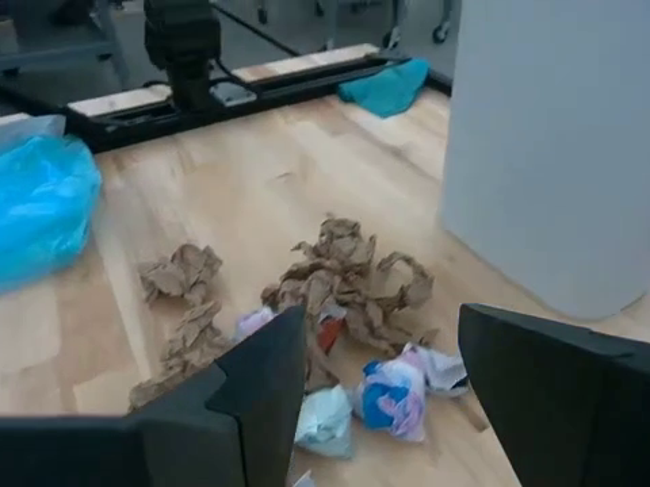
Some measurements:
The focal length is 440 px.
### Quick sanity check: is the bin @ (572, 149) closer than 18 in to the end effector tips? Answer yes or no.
yes

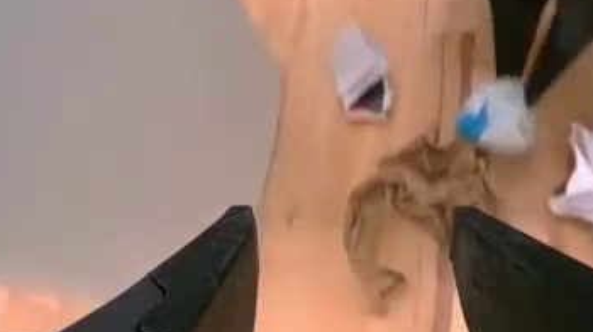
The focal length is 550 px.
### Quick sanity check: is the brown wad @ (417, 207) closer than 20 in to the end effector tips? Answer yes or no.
yes

